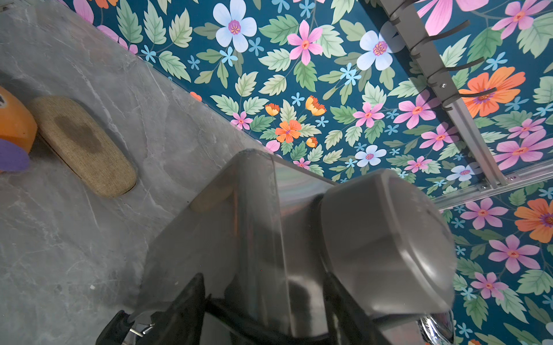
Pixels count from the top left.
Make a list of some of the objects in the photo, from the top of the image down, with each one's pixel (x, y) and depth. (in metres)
1. metal hook rack: [401, 13], 0.341 m
2. brown fabric glasses case: [69, 130], 0.255 m

